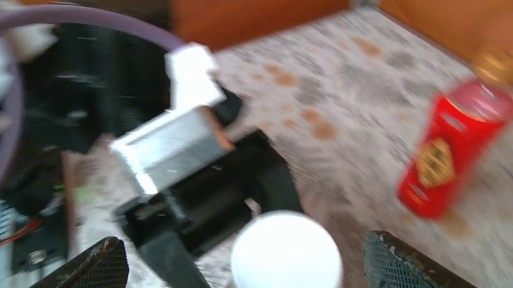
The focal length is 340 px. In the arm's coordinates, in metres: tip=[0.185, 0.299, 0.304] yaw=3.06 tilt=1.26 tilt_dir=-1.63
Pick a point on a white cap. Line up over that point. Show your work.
White cap: at (286, 262)
Going straight down, the gripper lands at: (249, 278)
Error right in the picture ≈ 0.013 m
Error up in the picture ≈ 0.004 m
Picture right, in the arm's axes = (cos(yaw), sin(yaw)) = (cos(3.06), sin(3.06)) = (-0.997, 0.082)
Picture up, in the arm's axes = (-sin(yaw), cos(yaw)) = (-0.082, -0.997)
Move = error right · picture right + error up · picture up = 0.013 · (-0.997, 0.082) + 0.004 · (-0.082, -0.997) = (-0.013, -0.003) m
Target = tip + move = (0.185, 0.299) + (-0.013, -0.003) = (0.172, 0.296) m
Distance to move = √((-0.013)² + (-0.003)²) = 0.013 m
Lined up already (within 0.02 m)? 0.013 < 0.02, so yes
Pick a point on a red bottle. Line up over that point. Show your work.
Red bottle: at (473, 113)
Going straight down, the gripper lands at: (249, 278)
Error right in the picture ≈ 0.198 m
Error up in the picture ≈ 0.179 m
Picture right, in the arm's axes = (cos(yaw), sin(yaw)) = (cos(3.06), sin(3.06)) = (-0.997, 0.082)
Picture up, in the arm's axes = (-sin(yaw), cos(yaw)) = (-0.082, -0.997)
Move = error right · picture right + error up · picture up = 0.198 · (-0.997, 0.082) + 0.179 · (-0.082, -0.997) = (-0.212, -0.162) m
Target = tip + move = (0.185, 0.299) + (-0.212, -0.162) = (-0.027, 0.137) m
Distance to move = √((-0.212)² + (-0.162)²) = 0.267 m
Lined up already (within 0.02 m)? 0.267 ≥ 0.02, so no
